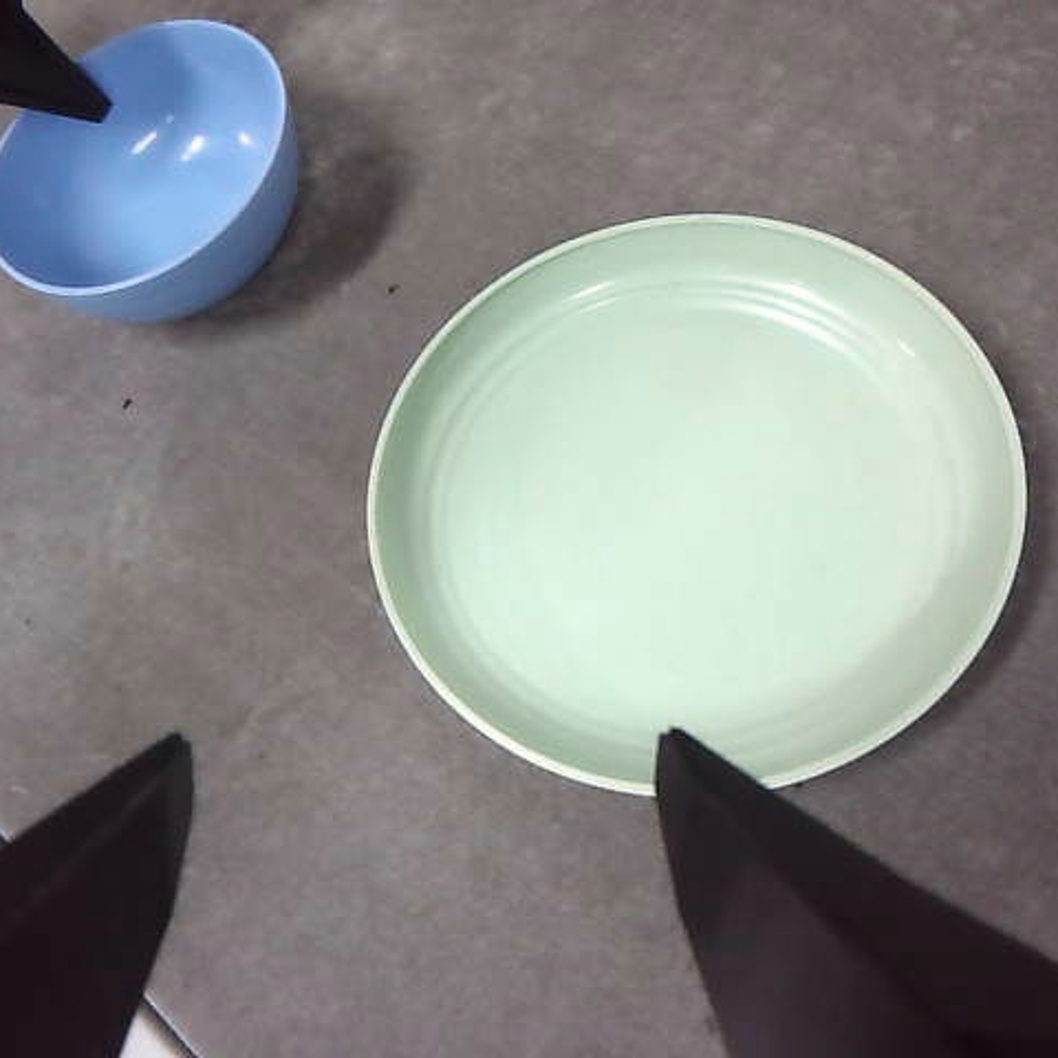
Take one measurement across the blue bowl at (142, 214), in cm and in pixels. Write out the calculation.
Physical size: about 12.9 cm
Edges: (32, 288), (276, 67)
Size in pixels = sqrt((276 - 32)^2 + (288 - 67)^2) = 329 px
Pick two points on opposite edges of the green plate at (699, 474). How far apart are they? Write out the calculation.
Physical size: about 19.8 cm
Edges: (368, 523), (1024, 480)
Size in pixels = sqrt((1024 - 368)^2 + (523 - 480)^2) = 657 px
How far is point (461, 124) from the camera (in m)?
0.428
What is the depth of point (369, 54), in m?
0.459
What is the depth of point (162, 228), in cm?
44.1
